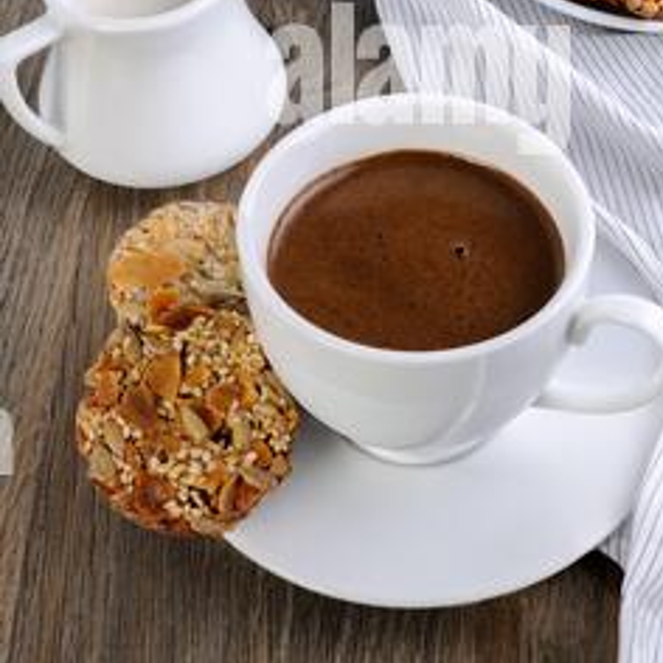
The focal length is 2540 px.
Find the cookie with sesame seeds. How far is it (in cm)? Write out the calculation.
Location: (186, 422)
Edge pixels: (186, 310), (186, 535)
Apparent span = 535 - 310 = 225 px
Real span: about 6.7 cm
Depth = focal length * real span / apparent span = 2540 * 6.7 / 225 = 75.6 cm
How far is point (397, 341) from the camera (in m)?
0.741
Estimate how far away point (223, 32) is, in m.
0.873
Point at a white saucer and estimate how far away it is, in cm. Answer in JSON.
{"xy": [464, 501], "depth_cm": 76.8}
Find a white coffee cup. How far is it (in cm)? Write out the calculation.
Location: (470, 372)
Edge pixels: (257, 169), (616, 411)
Apparent span = sqrt((616 - 257)^2 + (411 - 169)^2) = 433 px
Real span: about 12.7 cm
Depth = focal length * real span / apparent span = 2540 * 12.7 / 433 = 74.5 cm
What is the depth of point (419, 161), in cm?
79.2
